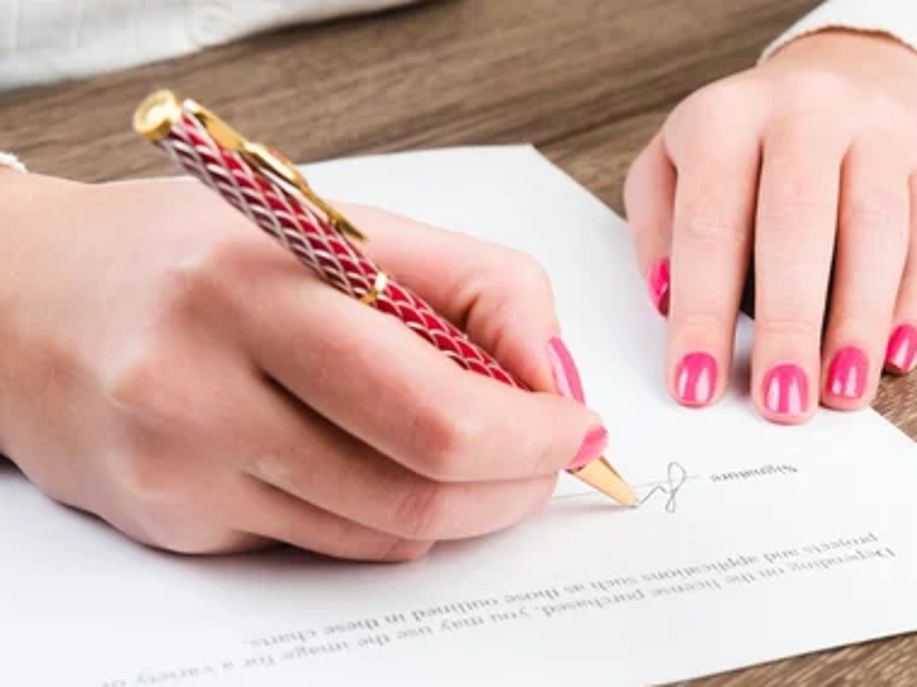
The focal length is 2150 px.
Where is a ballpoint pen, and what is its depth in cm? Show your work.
Pixel: (318, 235)
Edge pixels: (148, 100), (637, 501)
Apparent span = √((637 − 148)² + (501 − 100)²) = 632 px
True span ≈ 11.1 cm
Depth = focal length × true span / apparent span = 2150 × 11.1 / 632 = 37.8 cm
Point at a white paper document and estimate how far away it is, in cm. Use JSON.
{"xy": [463, 613], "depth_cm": 41.8}
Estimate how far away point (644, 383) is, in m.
0.50
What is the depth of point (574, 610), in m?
0.42
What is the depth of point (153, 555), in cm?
42.8
